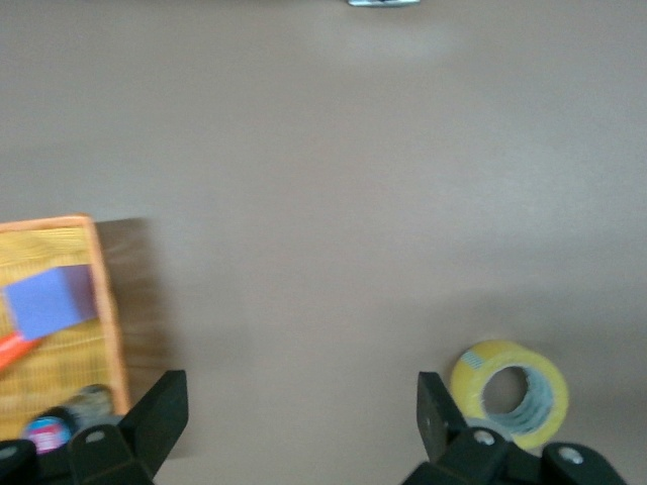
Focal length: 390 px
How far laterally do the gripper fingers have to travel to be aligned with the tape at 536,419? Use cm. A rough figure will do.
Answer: Probably 24 centimetres right.
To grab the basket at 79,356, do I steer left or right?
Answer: My answer: left.
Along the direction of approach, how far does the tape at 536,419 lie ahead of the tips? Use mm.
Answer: Approx. 256 millimetres.
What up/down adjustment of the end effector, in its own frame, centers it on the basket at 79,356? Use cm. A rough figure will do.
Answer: Move 9 centimetres down.
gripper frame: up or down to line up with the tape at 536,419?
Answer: Move the gripper down.
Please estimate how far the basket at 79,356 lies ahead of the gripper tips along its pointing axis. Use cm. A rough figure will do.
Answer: 28 centimetres along the approach axis.
